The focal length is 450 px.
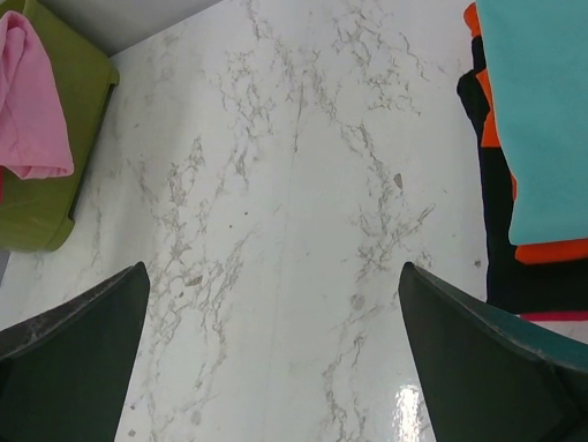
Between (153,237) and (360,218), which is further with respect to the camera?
(153,237)

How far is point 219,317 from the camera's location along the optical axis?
1.455 ft

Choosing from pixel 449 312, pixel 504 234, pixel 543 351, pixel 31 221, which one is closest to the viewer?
pixel 543 351

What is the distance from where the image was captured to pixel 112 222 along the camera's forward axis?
23.86 inches

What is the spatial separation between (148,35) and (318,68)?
0.389 meters

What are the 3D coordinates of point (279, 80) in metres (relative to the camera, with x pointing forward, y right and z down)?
(0.504, -0.016, -0.158)

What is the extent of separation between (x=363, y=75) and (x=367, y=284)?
0.672 feet

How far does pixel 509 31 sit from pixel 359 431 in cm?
28.7

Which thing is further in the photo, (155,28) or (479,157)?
(155,28)

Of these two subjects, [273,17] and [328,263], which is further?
[273,17]

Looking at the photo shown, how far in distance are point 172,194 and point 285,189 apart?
174mm

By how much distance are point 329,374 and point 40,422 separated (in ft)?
0.986

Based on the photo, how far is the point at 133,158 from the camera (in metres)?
0.627

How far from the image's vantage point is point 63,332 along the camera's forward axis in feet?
0.299

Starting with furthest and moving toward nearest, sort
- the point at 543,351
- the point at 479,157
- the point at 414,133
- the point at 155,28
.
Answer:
the point at 155,28 → the point at 414,133 → the point at 479,157 → the point at 543,351

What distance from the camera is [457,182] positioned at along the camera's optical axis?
1.151 ft

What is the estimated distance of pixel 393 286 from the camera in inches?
13.93

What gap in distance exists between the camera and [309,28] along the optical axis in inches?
19.83

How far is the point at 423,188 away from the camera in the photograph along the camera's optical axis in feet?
1.200

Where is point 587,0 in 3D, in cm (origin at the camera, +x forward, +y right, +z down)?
(25.1, 16.3, -12.2)

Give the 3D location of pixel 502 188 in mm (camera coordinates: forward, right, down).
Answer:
(291, 133, -21)

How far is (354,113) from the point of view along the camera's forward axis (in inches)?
16.88

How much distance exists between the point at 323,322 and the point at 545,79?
237 mm
